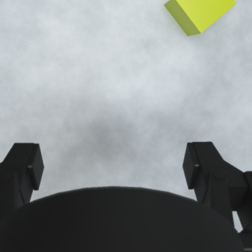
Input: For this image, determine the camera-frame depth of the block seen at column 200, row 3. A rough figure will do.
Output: Its depth is about 0.29 metres.
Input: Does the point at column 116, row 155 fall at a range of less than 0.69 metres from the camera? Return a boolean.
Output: true
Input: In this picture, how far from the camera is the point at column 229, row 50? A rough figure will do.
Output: Estimated at 0.35 metres.
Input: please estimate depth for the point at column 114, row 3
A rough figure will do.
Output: The depth is 0.32 metres.
